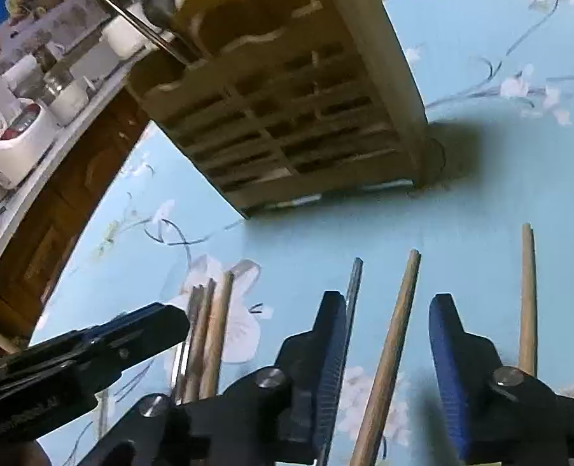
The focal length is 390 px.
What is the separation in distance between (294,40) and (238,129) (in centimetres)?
6.7

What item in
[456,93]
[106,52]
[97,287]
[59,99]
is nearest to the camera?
[456,93]

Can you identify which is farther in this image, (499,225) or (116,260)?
(116,260)

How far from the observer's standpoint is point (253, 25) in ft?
0.63

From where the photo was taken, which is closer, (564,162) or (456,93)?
(564,162)

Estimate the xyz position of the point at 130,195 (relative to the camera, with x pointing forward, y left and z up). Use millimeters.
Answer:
(452, 194, 41)

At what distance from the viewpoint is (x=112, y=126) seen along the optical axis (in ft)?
3.82

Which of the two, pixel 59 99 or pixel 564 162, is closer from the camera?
pixel 564 162

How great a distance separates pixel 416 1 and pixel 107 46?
1.69 m

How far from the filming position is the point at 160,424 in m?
0.07

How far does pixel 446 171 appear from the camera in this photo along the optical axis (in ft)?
0.64

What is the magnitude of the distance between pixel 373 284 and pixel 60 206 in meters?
1.07

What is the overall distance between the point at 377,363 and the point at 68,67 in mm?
1742

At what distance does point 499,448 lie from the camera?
0.06 m

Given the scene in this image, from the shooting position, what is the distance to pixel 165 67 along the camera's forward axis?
0.736 ft

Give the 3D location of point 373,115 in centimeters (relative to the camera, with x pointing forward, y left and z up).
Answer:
(17.8, -4.0, 5.6)

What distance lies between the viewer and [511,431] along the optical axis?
0.197 feet

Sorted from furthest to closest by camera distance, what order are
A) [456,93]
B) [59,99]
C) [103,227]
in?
[59,99]
[103,227]
[456,93]

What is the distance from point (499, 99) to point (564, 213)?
100 mm

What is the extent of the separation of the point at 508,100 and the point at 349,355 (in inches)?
6.88

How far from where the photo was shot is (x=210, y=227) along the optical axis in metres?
0.29

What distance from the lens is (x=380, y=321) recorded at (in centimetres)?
16.6

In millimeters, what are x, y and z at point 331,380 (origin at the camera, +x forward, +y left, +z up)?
(94, -10, -37)
